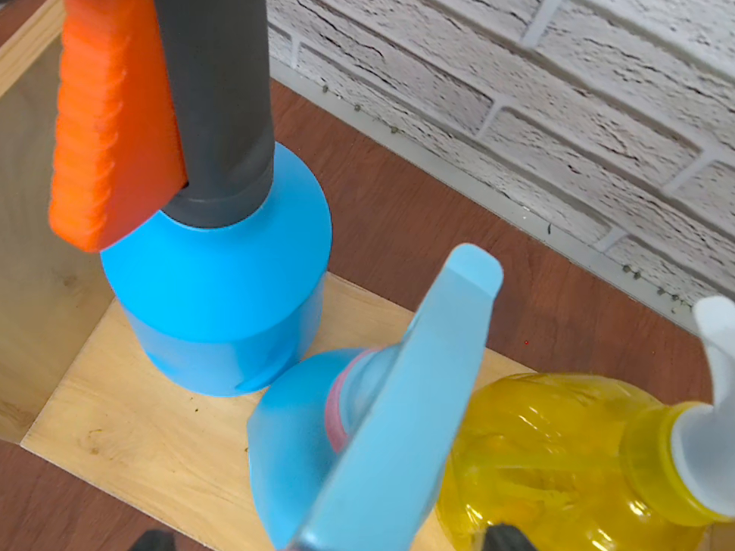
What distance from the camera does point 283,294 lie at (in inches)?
7.76

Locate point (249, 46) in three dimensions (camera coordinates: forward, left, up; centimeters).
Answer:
(12.3, 3.0, 5.3)

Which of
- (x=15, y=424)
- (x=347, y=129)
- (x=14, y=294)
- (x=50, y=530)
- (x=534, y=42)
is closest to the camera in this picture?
(x=14, y=294)

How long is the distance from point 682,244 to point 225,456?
374mm

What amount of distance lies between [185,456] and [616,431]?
0.195 meters

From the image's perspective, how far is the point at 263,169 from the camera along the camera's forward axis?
0.532 feet

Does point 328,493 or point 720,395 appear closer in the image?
point 328,493

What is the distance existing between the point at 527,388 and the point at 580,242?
0.305 metres

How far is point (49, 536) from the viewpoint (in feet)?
0.955

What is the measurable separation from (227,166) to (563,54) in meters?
0.288

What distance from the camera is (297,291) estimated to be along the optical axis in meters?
0.201

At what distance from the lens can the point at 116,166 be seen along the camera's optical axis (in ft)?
0.371

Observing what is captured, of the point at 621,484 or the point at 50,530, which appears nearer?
the point at 621,484

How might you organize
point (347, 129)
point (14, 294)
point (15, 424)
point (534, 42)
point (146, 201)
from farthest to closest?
point (347, 129), point (534, 42), point (15, 424), point (14, 294), point (146, 201)

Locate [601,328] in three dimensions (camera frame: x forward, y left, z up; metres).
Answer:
(0.414, -0.181, -0.038)

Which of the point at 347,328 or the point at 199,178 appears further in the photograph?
the point at 347,328

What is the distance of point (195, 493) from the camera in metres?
0.247

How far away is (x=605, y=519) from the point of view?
16.9 centimetres

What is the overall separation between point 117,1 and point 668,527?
7.62 inches

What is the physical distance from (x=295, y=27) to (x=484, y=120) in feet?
0.592

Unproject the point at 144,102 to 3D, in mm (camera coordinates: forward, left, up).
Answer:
(111, 50, 36)

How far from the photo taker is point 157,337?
0.194m

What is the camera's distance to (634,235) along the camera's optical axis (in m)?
0.435
